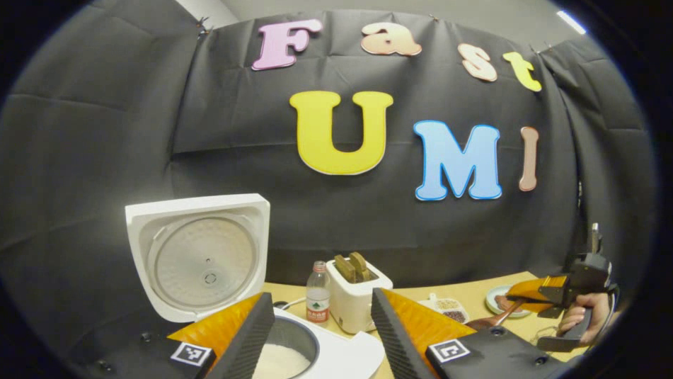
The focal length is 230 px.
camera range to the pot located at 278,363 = 0.33m
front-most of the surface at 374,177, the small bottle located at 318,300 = the small bottle located at 318,300
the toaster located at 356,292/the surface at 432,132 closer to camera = the toaster located at 356,292
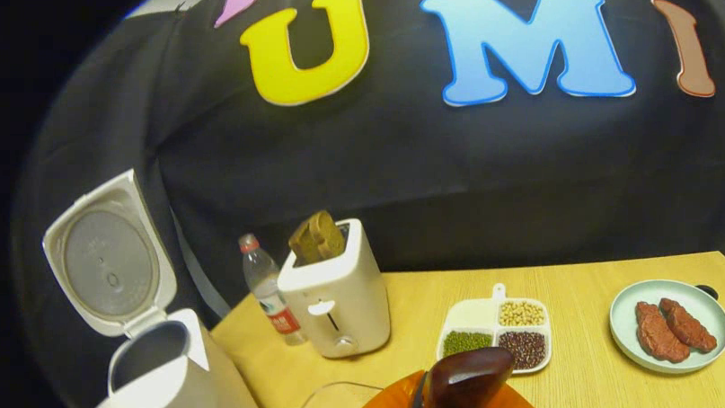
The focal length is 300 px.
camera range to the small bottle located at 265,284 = 0.44m
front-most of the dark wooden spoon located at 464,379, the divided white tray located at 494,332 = the dark wooden spoon
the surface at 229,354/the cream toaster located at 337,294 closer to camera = the cream toaster located at 337,294
